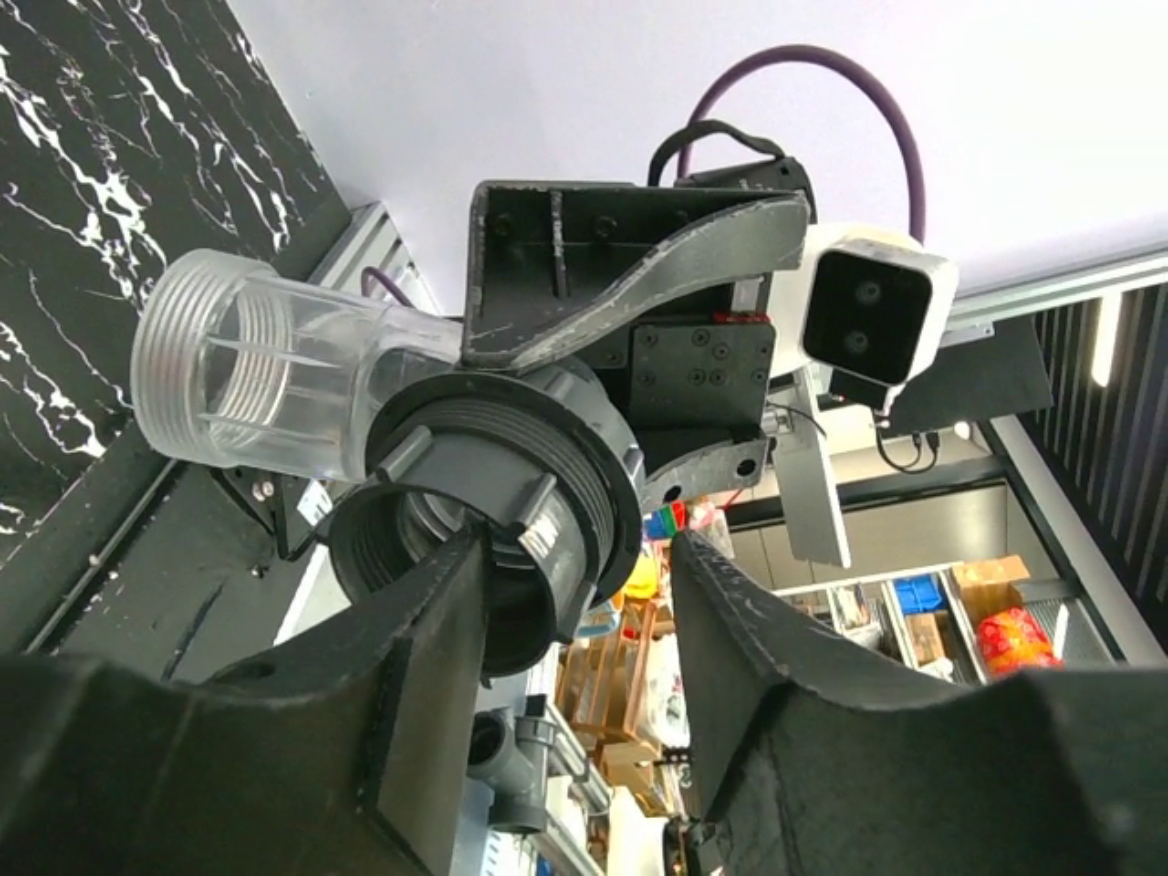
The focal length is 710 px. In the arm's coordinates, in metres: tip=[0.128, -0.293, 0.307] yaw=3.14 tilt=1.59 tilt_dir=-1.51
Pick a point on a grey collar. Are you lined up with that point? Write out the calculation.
Grey collar: at (521, 493)
Where the gripper would land, going straight down: (577, 536)
Offset right in the image ≈ -0.018 m
Offset up in the image ≈ -0.002 m
Image right, in the arm's axes = (cos(yaw), sin(yaw)) = (cos(3.14), sin(3.14)) = (-1.000, 0.002)
Image up, in the arm's axes = (-sin(yaw), cos(yaw)) = (-0.002, -1.000)
Move = offset right · image right + offset up · image up = -0.018 · (-1.000, 0.002) + (-0.002) · (-0.002, -1.000) = (0.018, 0.002) m
Goal = tip + move = (0.128, -0.293) + (0.018, 0.002) = (0.146, -0.291) m
Length of the move = √(0.018² + 0.002²) = 0.018 m
Lined up (within 0.02 m)? 0.018 < 0.02, so yes
